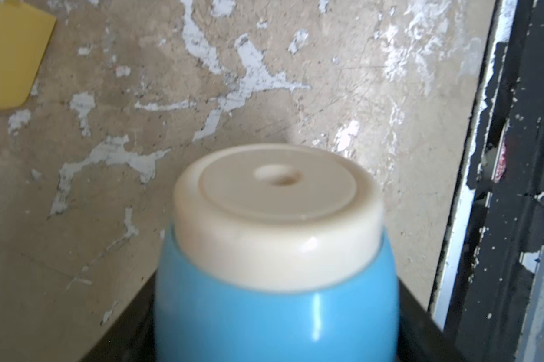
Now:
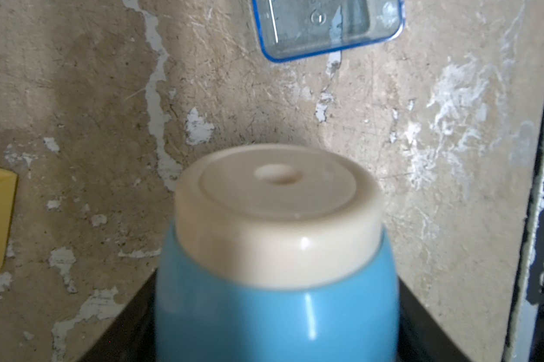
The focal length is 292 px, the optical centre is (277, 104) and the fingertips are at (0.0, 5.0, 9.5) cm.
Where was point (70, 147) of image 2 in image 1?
[109, 2]
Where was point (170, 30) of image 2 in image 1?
out of view
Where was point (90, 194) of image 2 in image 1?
[119, 47]
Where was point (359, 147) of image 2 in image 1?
[349, 39]
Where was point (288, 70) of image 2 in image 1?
out of view
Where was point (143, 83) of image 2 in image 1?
out of view
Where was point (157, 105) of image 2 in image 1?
out of view
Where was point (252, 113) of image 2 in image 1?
out of view
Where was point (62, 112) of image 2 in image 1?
out of view
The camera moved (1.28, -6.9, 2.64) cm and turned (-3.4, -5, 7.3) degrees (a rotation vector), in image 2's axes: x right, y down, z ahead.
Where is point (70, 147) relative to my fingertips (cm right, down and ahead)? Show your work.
In image 1: (109, 2)
Lens distortion: small
Corrected for the turn = (109, 2) rotated by (3.4, 5, -7.3) degrees = (126, 8)
Parallax in y = 8 − 147 = -139 px
Pixels from centre = 8 − 104 = -96 px
Depth = (focal length × move down − pixels from centre × move ahead) ÷ parallax = (292 × (-6.9) − (-96) × 2.64) ÷ (-139) = (-2014.8 − (-253.44)) ÷ (-139) = -1761.36 ÷ (-139) = 12.7 cm
Right of the camera ≈ -9.0 cm
Down from the camera ≈ 1.7 cm
Offset = (right, down, depth) − fingertips = (-9.0, 1.7, 12.7) − (0.0, 5.0, 9.5) = (-9.0, -3.3, 3.2) cm
Would the fingertips close on that exact spot? no
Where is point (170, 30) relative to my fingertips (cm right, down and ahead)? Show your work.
In image 1: out of view, so can't triangulate
Estimated depth ≈ 12.9 cm
Right of the camera ≈ -4.7 cm
Down from the camera ≈ -3.0 cm
Offset = (right, down, depth) − fingertips = (-4.7, -3.0, 12.9) − (0.0, 5.0, 9.5) = (-4.7, -8.0, 3.4) cm
Would the fingertips close on that exact spot? no
